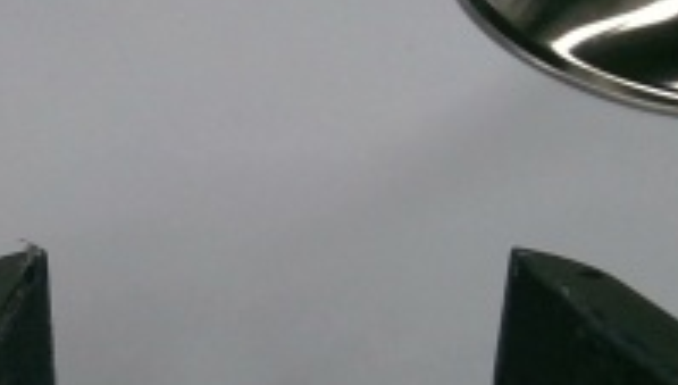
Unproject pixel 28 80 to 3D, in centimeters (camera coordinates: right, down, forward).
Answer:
(-10.0, -3.7, 22.9)

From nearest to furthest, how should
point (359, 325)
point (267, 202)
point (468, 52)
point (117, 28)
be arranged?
point (359, 325), point (267, 202), point (117, 28), point (468, 52)

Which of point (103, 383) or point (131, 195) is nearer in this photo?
point (103, 383)

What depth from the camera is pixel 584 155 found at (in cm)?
24.8

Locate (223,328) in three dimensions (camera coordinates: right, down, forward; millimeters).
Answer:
(-28, 33, 178)

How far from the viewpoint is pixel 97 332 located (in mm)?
171

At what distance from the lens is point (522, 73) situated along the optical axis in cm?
27.4

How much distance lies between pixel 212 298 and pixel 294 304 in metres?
0.02

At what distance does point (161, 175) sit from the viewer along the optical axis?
0.690ft

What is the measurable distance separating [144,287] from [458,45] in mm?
152

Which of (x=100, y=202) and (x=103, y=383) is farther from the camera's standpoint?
(x=100, y=202)

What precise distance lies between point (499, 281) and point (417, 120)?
0.07m

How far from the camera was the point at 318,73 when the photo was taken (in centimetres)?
25.5

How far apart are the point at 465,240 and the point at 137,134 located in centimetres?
10.0

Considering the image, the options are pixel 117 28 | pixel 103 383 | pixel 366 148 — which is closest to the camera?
pixel 103 383

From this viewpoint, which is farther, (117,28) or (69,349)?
(117,28)

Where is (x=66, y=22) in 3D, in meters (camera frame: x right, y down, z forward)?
(-0.096, -0.060, 0.253)

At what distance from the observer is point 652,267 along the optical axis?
21.9 cm

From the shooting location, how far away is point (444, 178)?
230 mm

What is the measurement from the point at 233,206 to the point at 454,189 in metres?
0.07

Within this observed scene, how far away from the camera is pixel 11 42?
0.24 metres

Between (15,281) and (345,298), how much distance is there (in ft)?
0.38

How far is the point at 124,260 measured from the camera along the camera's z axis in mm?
187
